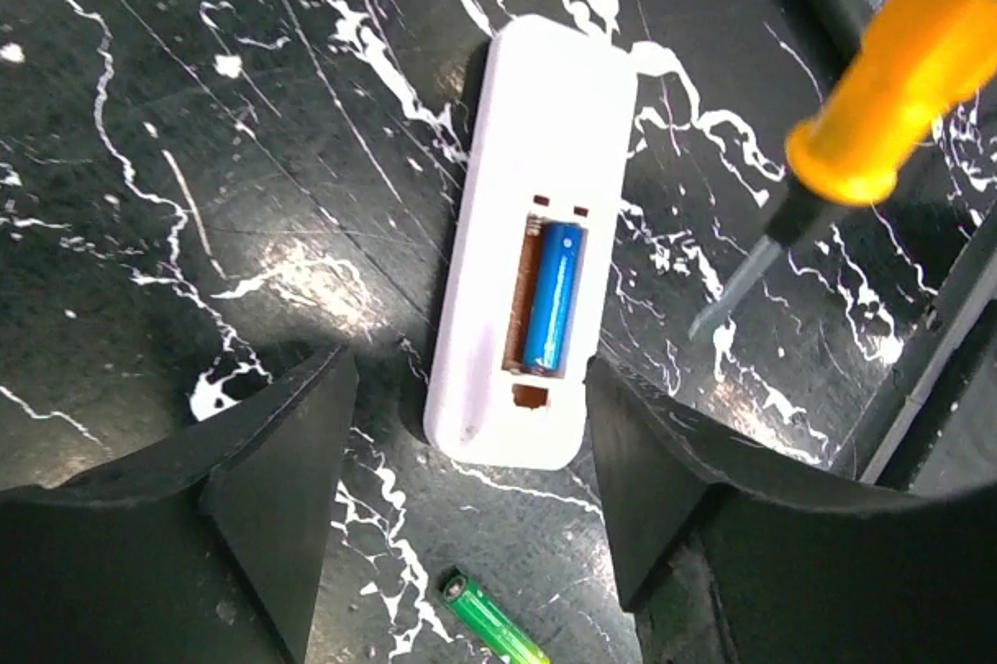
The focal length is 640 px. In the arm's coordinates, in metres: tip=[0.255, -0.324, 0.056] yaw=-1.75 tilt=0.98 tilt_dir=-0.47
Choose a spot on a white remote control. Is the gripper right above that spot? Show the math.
White remote control: at (522, 130)
Spot straight below the gripper: (409, 355)
Offset right in the picture ≈ 0.028 m
Offset up in the picture ≈ 0.066 m
Picture right, in the arm's axes = (cos(yaw), sin(yaw)) = (cos(-1.75), sin(-1.75)) = (-0.178, -0.984)
Picture up, in the arm's axes = (-sin(yaw), cos(yaw)) = (0.984, -0.178)
Move = offset right × picture right + offset up × picture up = 0.028 × (-0.178, -0.984) + 0.066 × (0.984, -0.178) = (0.060, -0.039) m
Goal = tip + move = (0.255, -0.324) + (0.060, -0.039) = (0.315, -0.363) m
Length of the move = √(0.060² + (-0.039)²) = 0.072 m
Lined up (within 0.02 m)? 0.072 ≥ 0.02, so no
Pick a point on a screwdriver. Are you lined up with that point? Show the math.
Screwdriver: at (899, 72)
Spot straight below the gripper: (409, 355)
Offset right in the picture ≈ 0.037 m
Offset up in the picture ≈ 0.048 m
Picture right, in the arm's axes = (cos(yaw), sin(yaw)) = (cos(-1.75), sin(-1.75)) = (-0.178, -0.984)
Picture up, in the arm's axes = (-sin(yaw), cos(yaw)) = (0.984, -0.178)
Move = offset right × picture right + offset up × picture up = 0.037 × (-0.178, -0.984) + 0.048 × (0.984, -0.178) = (0.041, -0.045) m
Goal = tip + move = (0.255, -0.324) + (0.041, -0.045) = (0.296, -0.369) m
Length of the move = √(0.041² + (-0.045)²) = 0.061 m
Lined up (within 0.02 m)? 0.061 ≥ 0.02, so no
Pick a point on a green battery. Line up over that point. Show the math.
Green battery: at (499, 625)
Spot straight below the gripper: (409, 355)
Offset right in the picture ≈ 0.028 m
Offset up in the picture ≈ -0.081 m
Picture right, in the arm's axes = (cos(yaw), sin(yaw)) = (cos(-1.75), sin(-1.75)) = (-0.178, -0.984)
Picture up, in the arm's axes = (-sin(yaw), cos(yaw)) = (0.984, -0.178)
Move = offset right × picture right + offset up × picture up = 0.028 × (-0.178, -0.984) + (-0.081) × (0.984, -0.178) = (-0.085, -0.013) m
Goal = tip + move = (0.255, -0.324) + (-0.085, -0.013) = (0.170, -0.337) m
Length of the move = √((-0.085)² + (-0.013)²) = 0.086 m
Lined up before the move (within 0.02 m)? 0.086 ≥ 0.02, so no
